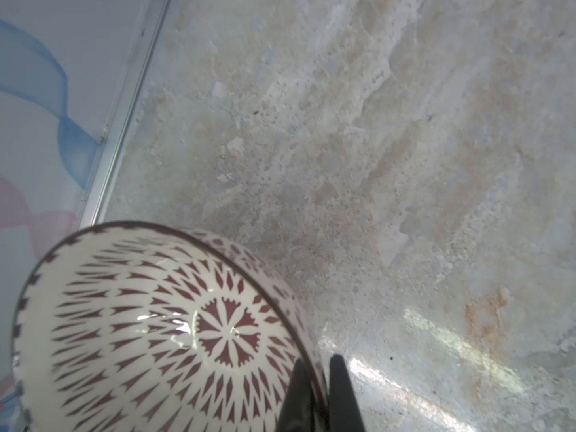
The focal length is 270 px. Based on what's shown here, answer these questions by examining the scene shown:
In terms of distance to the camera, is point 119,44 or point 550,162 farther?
point 119,44

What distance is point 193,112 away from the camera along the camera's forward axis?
13.8 cm

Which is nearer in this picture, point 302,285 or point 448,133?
point 448,133

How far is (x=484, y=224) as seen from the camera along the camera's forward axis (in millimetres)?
111

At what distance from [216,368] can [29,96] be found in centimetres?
16.3

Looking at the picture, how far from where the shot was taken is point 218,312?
134 mm

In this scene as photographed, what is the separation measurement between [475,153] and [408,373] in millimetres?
105

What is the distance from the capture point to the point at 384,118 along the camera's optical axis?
116 millimetres

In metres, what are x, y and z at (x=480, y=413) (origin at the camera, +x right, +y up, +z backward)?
(0.097, -0.093, -0.122)

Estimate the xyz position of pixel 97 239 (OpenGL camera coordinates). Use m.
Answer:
(-0.063, -0.007, -0.098)

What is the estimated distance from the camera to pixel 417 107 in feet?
0.365

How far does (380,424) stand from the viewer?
0.136m

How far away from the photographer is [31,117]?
161mm

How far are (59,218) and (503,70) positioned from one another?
27.1 cm

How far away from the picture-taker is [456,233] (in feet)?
0.374

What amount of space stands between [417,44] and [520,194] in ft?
0.248

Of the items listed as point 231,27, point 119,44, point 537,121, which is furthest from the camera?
point 119,44

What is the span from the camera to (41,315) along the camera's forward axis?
4.14 inches

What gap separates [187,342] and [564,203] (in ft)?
0.598

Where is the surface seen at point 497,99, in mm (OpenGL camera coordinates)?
(89, 46, -103)

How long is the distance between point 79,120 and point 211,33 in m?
0.109

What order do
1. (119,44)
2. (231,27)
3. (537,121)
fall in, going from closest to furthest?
(537,121) < (231,27) < (119,44)

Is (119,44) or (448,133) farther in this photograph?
(119,44)
